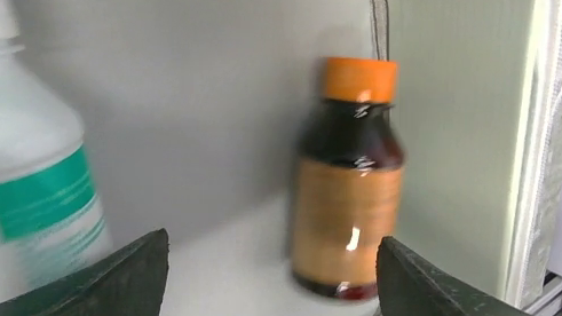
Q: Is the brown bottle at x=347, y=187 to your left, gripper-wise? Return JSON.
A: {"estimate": false}
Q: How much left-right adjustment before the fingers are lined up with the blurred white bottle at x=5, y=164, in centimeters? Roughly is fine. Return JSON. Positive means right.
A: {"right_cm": -6}
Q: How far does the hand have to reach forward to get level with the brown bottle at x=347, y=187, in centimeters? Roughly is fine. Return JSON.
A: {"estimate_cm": 3}
